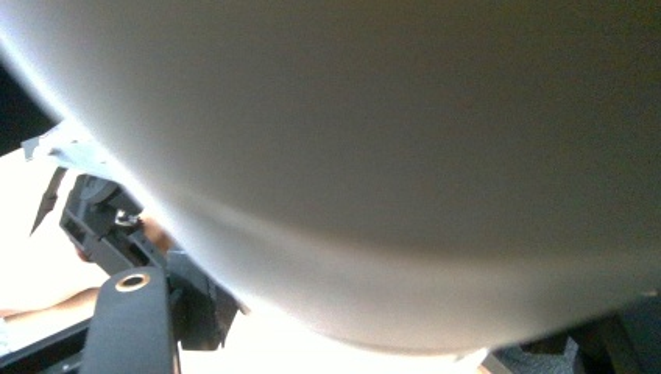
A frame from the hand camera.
the spot at (44,321) camera depth ... 254mm
